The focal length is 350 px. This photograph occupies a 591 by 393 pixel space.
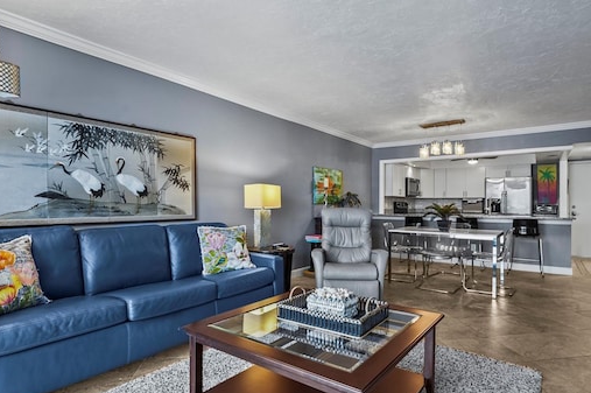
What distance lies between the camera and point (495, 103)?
4435 mm

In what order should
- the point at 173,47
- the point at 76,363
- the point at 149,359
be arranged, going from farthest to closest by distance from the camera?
1. the point at 173,47
2. the point at 149,359
3. the point at 76,363

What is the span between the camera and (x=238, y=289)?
311cm

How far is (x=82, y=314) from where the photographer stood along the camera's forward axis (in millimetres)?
2156

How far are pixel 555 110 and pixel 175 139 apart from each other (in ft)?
16.5

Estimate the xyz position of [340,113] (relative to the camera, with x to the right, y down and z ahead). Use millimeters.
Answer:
(689, -1233, 5165)

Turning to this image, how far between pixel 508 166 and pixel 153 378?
26.1 feet

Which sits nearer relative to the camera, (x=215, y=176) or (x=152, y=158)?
(x=152, y=158)

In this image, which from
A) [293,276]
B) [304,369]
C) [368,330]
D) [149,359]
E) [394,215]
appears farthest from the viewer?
[394,215]

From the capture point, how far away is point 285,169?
17.1 feet

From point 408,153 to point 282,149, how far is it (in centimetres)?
314

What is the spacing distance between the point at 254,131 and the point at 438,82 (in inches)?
92.4

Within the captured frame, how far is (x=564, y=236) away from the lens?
18.0ft

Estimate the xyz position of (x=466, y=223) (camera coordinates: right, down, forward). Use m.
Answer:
(2.80, 0.44, 5.52)

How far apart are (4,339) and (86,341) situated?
0.43m

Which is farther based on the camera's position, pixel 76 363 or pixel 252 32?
pixel 252 32

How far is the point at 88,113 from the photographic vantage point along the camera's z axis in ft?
10.1

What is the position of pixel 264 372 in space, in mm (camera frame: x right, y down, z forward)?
(-180, 1031, 2022)

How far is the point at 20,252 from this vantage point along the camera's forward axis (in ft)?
7.54

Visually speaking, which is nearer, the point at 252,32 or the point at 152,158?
the point at 252,32

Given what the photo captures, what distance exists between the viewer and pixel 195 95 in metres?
3.96

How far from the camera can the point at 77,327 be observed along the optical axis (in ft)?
6.96

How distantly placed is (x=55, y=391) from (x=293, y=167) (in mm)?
3869
